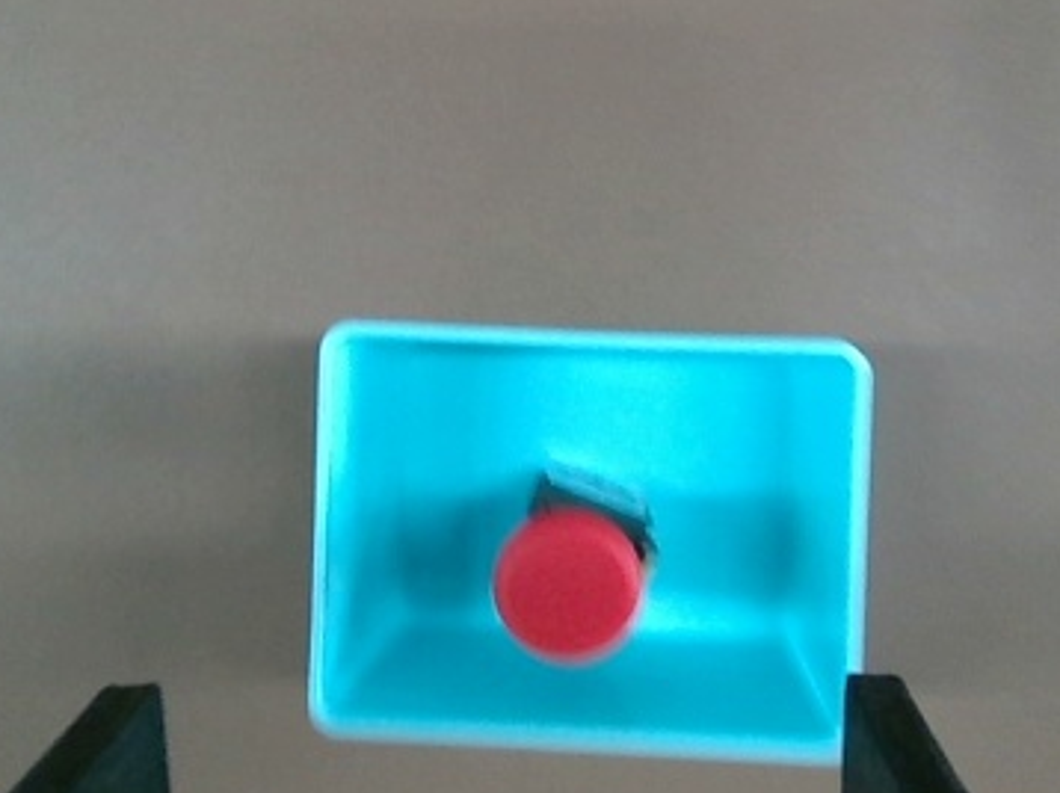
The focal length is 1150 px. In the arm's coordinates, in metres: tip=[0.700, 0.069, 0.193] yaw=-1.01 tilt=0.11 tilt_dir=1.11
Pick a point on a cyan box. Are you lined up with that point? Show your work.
Cyan box: pixel (735, 436)
Spot straight below the gripper: (576, 515)
Offset right in the picture: about 0.047 m
Offset up in the picture: about 0.011 m
Picture right, in the arm's axes = (cos(yaw), sin(yaw)) = (cos(-1.01), sin(-1.01)) = (0.532, -0.847)
Picture up, in the arm's axes = (-sin(yaw), cos(yaw)) = (0.847, 0.532)
Move = offset right * picture right + offset up * picture up = 0.047 * (0.532, -0.847) + 0.011 * (0.847, 0.532) = (0.034, -0.034) m
New position = tip + move = (0.700, 0.069) + (0.034, -0.034) = (0.734, 0.035) m
Distance to move = sqrt(0.034^2 + (-0.034)^2) = 0.048 m
Lined up (within 0.02 m)? 0.048 >= 0.02, so no
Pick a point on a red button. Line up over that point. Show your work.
Red button: pixel (569, 572)
Spot straight below the gripper: (576, 515)
Offset right in the picture: about -0.001 m
Offset up in the picture: about -0.013 m
Picture right, in the arm's axes = (cos(yaw), sin(yaw)) = (cos(-1.01), sin(-1.01)) = (0.532, -0.847)
Picture up, in the arm's axes = (-sin(yaw), cos(yaw)) = (0.847, 0.532)
Move = offset right * picture right + offset up * picture up = -0.001 * (0.532, -0.847) + (-0.013) * (0.847, 0.532) = (-0.012, -0.006) m
New position = tip + move = (0.700, 0.069) + (-0.012, -0.006) = (0.688, 0.063) m
Distance to move = sqrt((-0.012)^2 + (-0.006)^2) = 0.013 m
Already lined up (within 0.02 m)? 0.013 < 0.02, so yes
